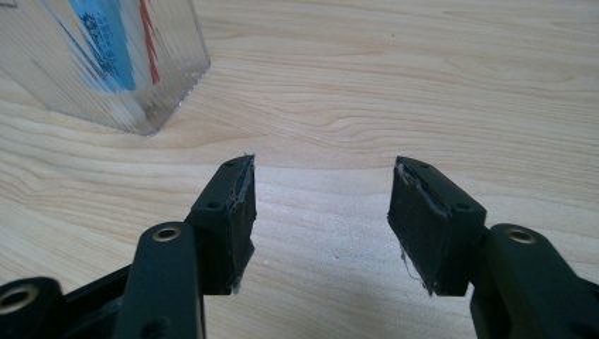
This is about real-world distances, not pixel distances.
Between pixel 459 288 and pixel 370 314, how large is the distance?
0.06 meters

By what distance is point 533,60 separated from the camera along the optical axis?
8.15 inches

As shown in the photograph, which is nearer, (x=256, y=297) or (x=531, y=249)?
(x=531, y=249)

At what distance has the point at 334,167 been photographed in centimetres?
17.2

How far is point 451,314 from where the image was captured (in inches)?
5.02

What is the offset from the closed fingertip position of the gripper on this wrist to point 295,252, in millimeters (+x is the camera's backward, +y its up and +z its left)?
(-35, -33, 10)

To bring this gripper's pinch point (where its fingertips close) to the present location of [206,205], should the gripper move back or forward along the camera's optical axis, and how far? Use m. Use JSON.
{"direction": "back", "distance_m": 0.039}

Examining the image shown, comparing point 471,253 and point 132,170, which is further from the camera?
point 132,170

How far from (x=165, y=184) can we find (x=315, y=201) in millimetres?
86

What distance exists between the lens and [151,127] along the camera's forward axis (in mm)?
194

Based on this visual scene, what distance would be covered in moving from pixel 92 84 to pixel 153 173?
0.190ft

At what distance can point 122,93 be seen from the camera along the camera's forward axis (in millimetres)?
170

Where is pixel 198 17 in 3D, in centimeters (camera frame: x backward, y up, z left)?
(-27.4, 13.6, 9.0)

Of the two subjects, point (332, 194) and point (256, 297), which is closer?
point (256, 297)

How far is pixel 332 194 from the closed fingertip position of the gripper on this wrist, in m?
0.05

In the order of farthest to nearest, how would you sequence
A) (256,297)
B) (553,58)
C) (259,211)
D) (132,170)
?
1. (553,58)
2. (132,170)
3. (259,211)
4. (256,297)

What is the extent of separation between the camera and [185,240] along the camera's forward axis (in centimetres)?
6.5

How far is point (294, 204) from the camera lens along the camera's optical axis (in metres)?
0.16

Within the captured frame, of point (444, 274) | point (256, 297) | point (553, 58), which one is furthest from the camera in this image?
point (553, 58)

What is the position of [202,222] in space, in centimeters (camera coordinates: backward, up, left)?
(-7.2, -1.2, 2.2)

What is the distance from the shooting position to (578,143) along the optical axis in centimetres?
16.8

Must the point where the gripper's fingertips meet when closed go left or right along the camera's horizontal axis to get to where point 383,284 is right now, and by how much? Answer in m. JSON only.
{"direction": "right", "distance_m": 0.029}

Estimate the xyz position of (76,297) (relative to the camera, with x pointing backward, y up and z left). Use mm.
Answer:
(-60, -25, 44)

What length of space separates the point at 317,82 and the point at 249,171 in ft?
0.44

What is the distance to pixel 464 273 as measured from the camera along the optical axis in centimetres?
7.4

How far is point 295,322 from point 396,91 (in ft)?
0.49

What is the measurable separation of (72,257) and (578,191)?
0.845 feet
